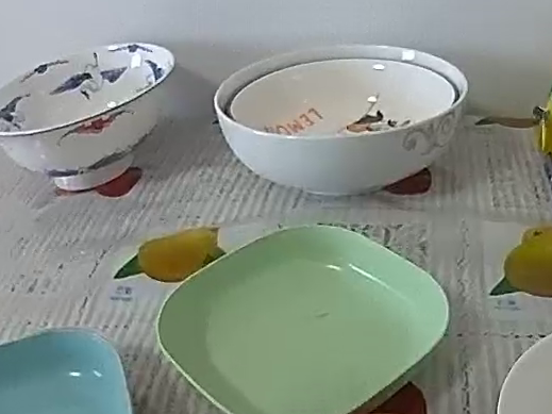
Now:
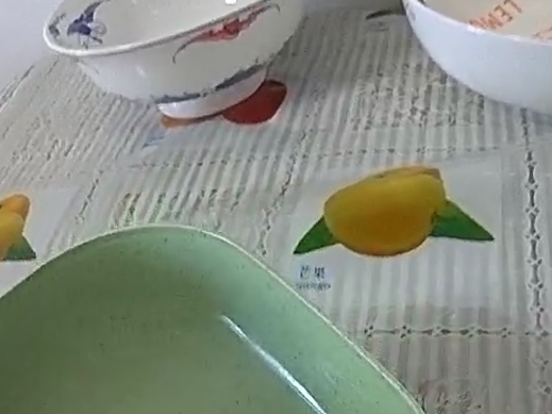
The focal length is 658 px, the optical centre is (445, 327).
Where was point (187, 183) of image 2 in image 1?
[61, 233]
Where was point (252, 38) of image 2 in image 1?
[113, 133]
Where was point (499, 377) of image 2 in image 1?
[220, 355]
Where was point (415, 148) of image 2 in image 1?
[214, 215]
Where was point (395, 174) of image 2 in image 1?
[193, 231]
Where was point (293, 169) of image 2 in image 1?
[131, 226]
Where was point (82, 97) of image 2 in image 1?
[2, 168]
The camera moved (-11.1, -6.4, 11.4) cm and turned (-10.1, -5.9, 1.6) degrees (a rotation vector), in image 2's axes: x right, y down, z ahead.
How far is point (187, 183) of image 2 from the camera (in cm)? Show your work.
Match in image 1: (61, 233)
Lens distortion: too large to triangulate
Depth by eye ≈ 33.4 cm
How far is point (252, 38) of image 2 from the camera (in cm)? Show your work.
Match in image 1: (113, 133)
Lens distortion: too large to triangulate
Depth by eye ≈ 32.0 cm
